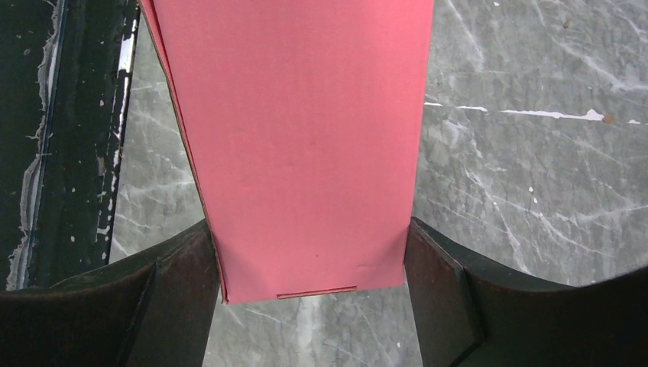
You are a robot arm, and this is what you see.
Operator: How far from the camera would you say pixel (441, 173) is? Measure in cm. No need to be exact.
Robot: Close to 29 cm.
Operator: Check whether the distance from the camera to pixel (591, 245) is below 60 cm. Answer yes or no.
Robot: yes
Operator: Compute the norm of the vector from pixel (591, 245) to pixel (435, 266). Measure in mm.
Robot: That's roughly 275 mm.
